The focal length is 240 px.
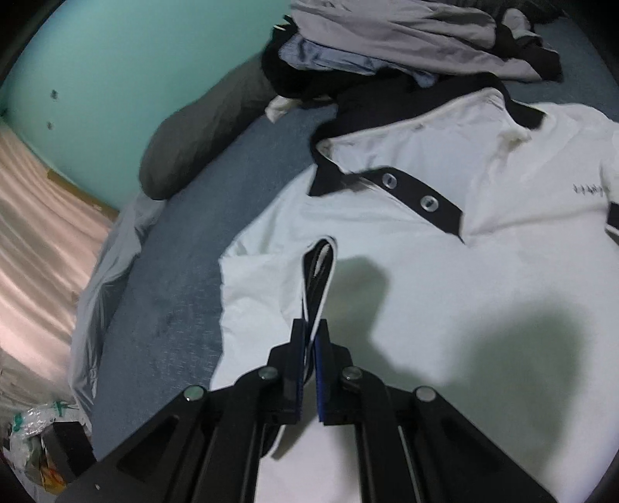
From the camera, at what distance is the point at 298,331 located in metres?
0.111

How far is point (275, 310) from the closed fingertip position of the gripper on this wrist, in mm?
43

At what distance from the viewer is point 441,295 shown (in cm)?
11.9

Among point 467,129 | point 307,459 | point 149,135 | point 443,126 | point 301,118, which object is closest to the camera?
point 307,459

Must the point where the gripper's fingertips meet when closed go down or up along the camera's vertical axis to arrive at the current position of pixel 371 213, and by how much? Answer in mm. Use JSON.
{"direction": "up", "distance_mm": 78}

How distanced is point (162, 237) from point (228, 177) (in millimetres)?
344

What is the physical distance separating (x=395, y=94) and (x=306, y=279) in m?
0.287

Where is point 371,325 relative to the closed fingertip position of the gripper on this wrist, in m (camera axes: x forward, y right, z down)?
(0.009, 0.038, 0.001)

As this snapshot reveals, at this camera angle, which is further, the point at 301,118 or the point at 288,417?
the point at 301,118

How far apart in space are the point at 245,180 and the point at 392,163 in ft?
0.974

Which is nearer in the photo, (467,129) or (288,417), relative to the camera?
(288,417)

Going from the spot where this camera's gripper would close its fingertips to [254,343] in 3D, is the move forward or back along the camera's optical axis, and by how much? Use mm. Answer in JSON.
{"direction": "forward", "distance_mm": 40}

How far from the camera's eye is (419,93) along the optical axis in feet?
0.638

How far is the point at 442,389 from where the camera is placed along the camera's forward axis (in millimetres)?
95

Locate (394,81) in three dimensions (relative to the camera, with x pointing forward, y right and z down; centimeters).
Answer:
(25.0, 12.3, -26.3)

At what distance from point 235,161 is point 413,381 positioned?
0.586 m

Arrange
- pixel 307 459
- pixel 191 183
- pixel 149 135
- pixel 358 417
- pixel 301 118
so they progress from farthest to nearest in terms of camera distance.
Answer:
pixel 149 135
pixel 191 183
pixel 301 118
pixel 307 459
pixel 358 417

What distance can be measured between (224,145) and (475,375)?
793mm

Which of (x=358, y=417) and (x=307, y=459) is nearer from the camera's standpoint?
(x=358, y=417)

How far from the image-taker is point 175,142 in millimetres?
669

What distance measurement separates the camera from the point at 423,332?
0.117 m

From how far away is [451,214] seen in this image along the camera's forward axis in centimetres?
13.8

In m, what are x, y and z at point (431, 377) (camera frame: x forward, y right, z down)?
(0.102, 0.065, 0.059)

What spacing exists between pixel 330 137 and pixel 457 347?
0.254 meters

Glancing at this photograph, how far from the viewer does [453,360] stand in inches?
3.90

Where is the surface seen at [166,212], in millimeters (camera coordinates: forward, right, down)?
(810, -564, -207)

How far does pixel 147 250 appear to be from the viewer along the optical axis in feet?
2.403
